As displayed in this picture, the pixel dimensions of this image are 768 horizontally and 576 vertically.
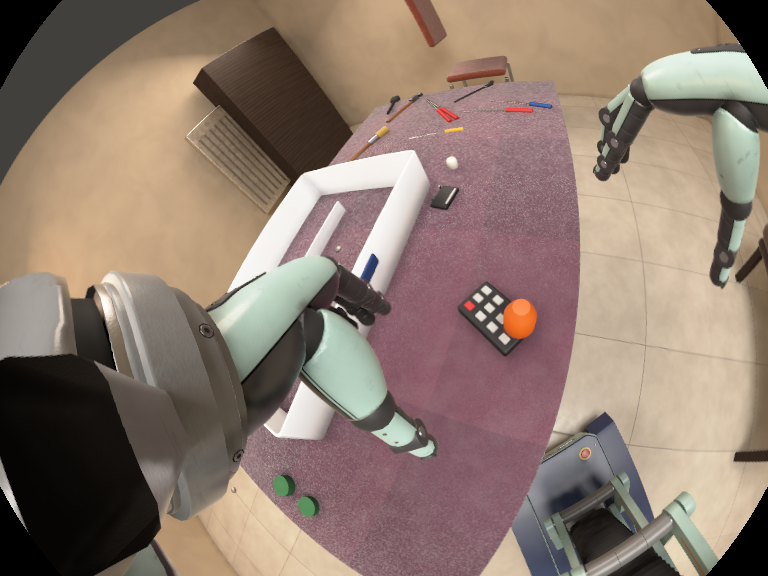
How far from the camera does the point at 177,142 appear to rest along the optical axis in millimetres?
1614

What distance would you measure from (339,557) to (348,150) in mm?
1401

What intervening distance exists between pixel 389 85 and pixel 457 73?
1.440 metres

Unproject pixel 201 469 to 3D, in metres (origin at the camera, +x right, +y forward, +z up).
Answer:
(-0.033, 0.031, -0.033)

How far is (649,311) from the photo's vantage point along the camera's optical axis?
0.774m

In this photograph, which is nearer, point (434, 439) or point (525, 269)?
point (434, 439)

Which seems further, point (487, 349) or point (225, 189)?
point (225, 189)

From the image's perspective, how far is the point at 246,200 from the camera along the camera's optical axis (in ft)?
7.837

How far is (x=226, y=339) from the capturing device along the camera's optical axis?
0.057 m

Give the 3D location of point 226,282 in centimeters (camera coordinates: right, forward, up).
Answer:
(-162.9, 235.8, 5.7)

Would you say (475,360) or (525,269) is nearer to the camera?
(475,360)

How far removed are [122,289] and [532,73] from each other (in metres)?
3.152

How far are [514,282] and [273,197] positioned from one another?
8.638ft

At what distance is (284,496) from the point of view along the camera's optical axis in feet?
1.419

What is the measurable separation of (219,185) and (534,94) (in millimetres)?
2648

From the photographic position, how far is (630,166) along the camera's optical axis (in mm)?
1093

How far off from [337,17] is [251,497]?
454.0 cm

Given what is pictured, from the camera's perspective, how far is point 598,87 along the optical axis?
1.399m

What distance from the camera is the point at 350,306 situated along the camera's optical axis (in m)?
0.207

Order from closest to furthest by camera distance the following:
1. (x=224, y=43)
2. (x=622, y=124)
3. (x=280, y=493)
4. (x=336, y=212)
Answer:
(x=622, y=124) < (x=280, y=493) < (x=336, y=212) < (x=224, y=43)

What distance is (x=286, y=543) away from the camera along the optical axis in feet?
3.195

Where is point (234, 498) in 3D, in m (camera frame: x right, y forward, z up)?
(-1.133, 1.281, -1.595)

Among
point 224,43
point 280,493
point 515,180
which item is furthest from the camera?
point 224,43
